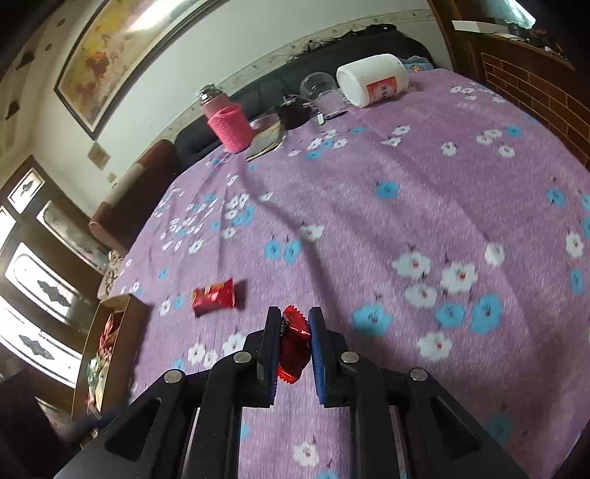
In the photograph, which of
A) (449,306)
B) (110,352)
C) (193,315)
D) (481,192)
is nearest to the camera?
(449,306)

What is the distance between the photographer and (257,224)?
25.2 cm

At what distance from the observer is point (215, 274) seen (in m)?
0.248

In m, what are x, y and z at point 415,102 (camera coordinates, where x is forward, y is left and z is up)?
(0.258, -0.194, 0.238)

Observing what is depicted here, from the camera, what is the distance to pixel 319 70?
0.966m

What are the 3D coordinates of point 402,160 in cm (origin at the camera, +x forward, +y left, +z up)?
(20.5, -11.7, 10.0)

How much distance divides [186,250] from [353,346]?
28.3 centimetres

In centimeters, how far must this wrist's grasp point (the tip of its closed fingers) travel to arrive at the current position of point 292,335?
1.5

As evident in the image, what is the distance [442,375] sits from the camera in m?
0.094

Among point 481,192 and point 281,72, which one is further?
point 281,72

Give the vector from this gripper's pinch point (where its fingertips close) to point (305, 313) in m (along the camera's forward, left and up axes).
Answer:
(0.033, -0.009, -0.006)

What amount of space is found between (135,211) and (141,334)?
1.346 m

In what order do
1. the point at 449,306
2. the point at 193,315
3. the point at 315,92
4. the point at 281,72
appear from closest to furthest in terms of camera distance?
the point at 449,306, the point at 193,315, the point at 315,92, the point at 281,72

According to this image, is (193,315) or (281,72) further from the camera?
(281,72)

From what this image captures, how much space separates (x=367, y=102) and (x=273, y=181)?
0.216 meters

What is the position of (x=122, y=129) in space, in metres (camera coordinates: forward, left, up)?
(1.433, 1.583, 1.173)

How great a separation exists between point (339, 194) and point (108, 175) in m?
2.833

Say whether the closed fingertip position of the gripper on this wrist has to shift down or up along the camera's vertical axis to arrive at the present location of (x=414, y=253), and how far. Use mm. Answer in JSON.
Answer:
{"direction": "up", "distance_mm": 37}

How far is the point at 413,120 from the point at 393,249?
21.4 centimetres

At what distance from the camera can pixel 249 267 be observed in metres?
0.226

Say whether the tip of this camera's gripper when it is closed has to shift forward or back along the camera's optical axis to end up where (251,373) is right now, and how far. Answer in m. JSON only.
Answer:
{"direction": "back", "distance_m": 0.051}

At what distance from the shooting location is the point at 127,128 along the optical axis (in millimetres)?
1441

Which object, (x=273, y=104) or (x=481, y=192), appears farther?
(x=273, y=104)

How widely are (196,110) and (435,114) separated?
176.0cm

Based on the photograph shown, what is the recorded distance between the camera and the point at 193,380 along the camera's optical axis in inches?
2.79

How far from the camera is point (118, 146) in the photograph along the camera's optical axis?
1.573 metres

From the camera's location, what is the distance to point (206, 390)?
0.204 ft
